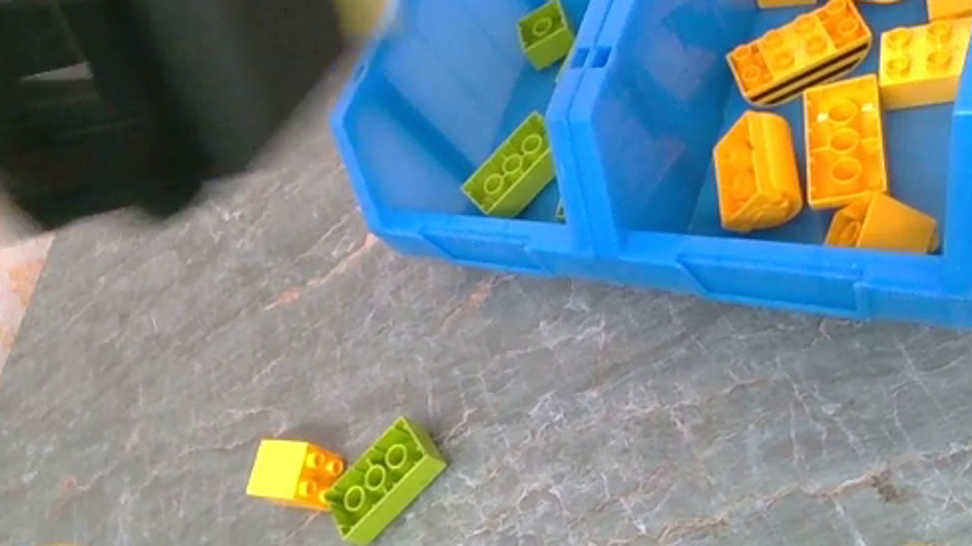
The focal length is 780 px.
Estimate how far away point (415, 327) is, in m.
0.475
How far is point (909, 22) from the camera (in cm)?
38.0
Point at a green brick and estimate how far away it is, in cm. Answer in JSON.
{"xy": [385, 477], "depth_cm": 40.7}
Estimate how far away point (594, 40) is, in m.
0.335
